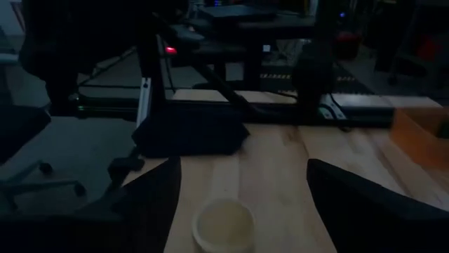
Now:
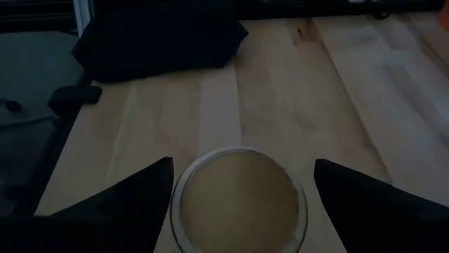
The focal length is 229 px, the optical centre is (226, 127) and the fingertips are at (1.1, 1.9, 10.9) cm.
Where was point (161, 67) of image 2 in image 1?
[188, 151]
